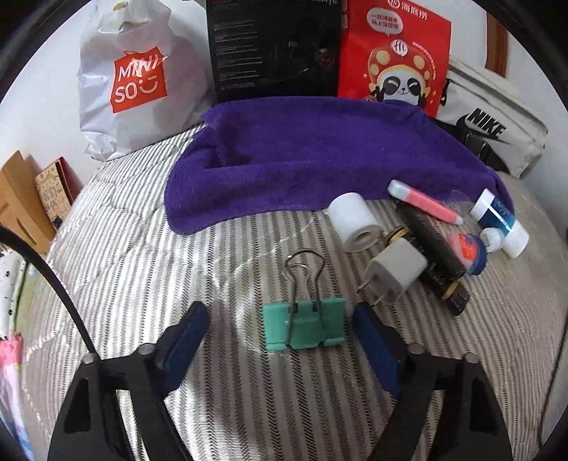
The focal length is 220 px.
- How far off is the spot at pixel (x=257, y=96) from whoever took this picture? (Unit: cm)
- 29.7 cm
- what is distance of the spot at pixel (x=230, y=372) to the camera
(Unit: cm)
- 9.9 cm
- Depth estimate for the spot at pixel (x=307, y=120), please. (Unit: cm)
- 27.8 cm
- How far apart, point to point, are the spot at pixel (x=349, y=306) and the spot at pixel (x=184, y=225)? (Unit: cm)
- 13.2 cm
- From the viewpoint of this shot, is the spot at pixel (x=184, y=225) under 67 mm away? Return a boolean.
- false
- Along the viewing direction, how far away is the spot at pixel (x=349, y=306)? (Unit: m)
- 0.121 m
